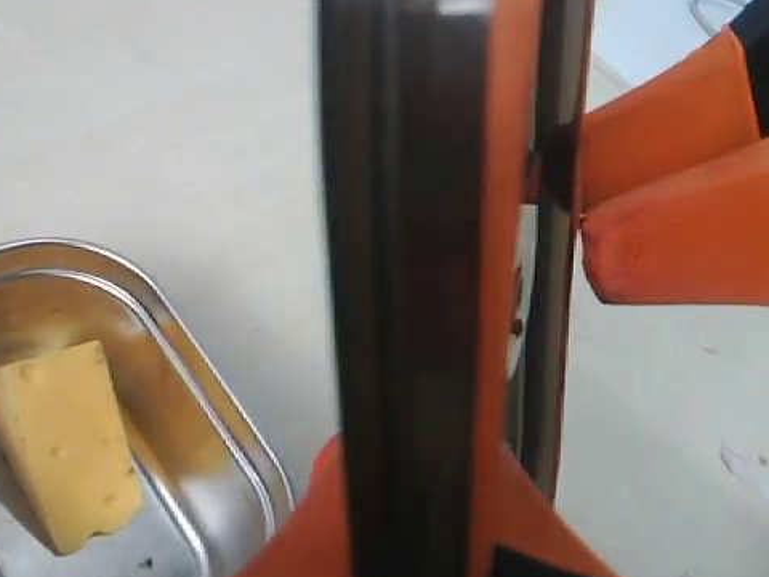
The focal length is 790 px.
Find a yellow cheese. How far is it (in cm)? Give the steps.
Position in the image: (48, 406)
Edges: (34, 358), (92, 533)
Span in pixels = sqrt((92 - 34)**2 + (533 - 358)**2) = 184 px
Physical span ~ 6.2 cm
Distance = focal length * physical span / span in pixels = 790 * 6.2 / 184 = 26.6 cm
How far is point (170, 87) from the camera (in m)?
0.420
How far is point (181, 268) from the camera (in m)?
0.355
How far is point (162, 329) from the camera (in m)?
0.283
